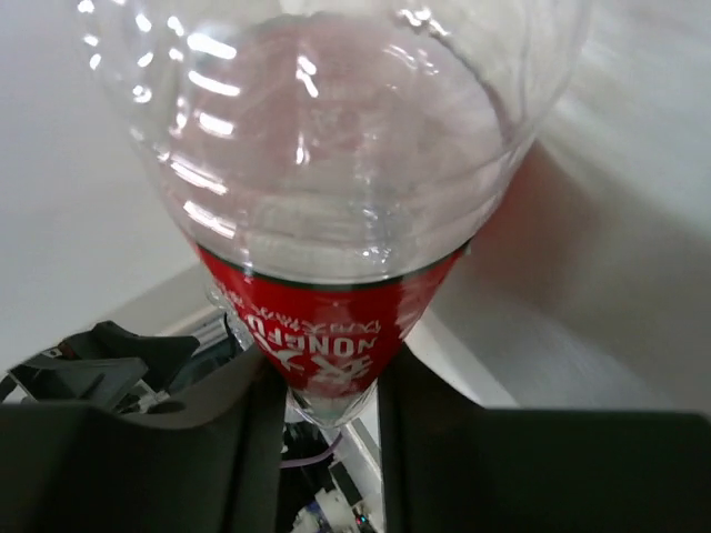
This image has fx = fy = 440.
If I'm looking through this camera, how far away is point 263,414?
[a] 24 cm [b] 41 cm [c] 14 cm [d] 9 cm
Answer: d
the depth at point 166,263?
[a] 34 cm [b] 19 cm [c] 11 cm
Answer: b
What depth does the camera see point 156,215 at?
[a] 16 cm [b] 58 cm [c] 31 cm [d] 9 cm
Answer: a
Along the viewing direction, how far away is point 678,372?
[a] 25 cm [b] 17 cm [c] 11 cm [d] 7 cm
Answer: d
How much farther away does point 58,356 sit than point 641,360?
[a] 33 cm [b] 153 cm [c] 71 cm [d] 15 cm
Answer: a
Compute the depth of point 171,452 in camera coordinates.
[a] 2 cm [b] 5 cm
Answer: b
